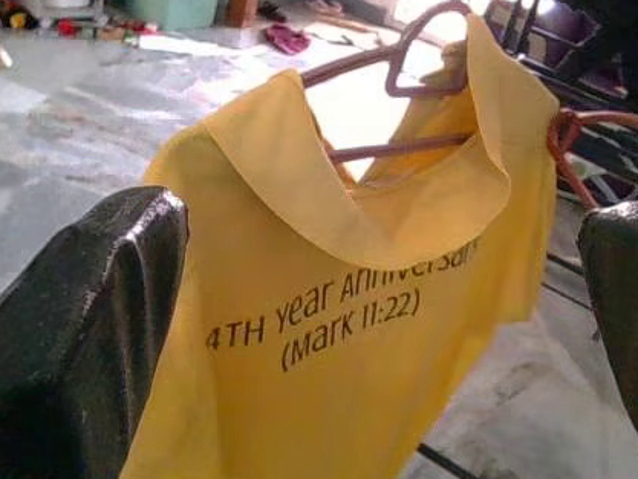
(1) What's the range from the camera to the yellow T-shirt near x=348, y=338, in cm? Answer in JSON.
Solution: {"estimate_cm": 43.9}
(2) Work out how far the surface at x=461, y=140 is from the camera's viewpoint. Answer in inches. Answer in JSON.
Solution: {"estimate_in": 15.6}
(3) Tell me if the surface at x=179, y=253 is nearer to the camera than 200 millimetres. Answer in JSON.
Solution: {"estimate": true}
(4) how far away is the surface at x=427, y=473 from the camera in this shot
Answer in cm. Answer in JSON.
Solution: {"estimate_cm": 105.7}
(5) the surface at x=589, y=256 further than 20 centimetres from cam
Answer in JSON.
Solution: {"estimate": false}
